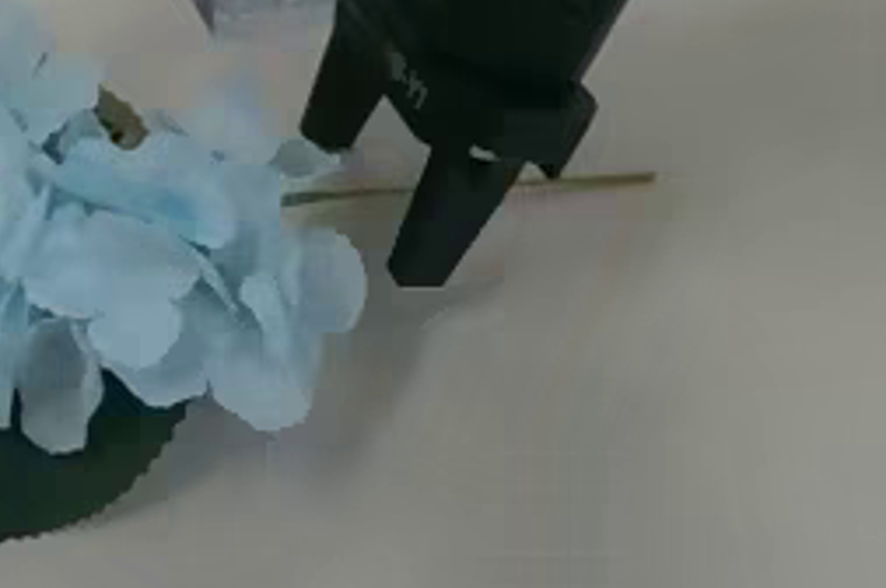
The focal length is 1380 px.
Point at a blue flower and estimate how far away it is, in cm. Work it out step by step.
Location: (78, 257)
Opposite edges: (21, 430), (167, 123)
Apparent size = √((167 - 21)² + (430 - 123)²) = 340 px
Physical size ≈ 10.2 cm
Distance from the camera = focal length × physical size / apparent size = 1380 × 10.2 / 340 = 41.4 cm
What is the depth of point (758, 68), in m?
0.622
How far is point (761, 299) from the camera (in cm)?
53.3
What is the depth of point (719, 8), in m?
0.644
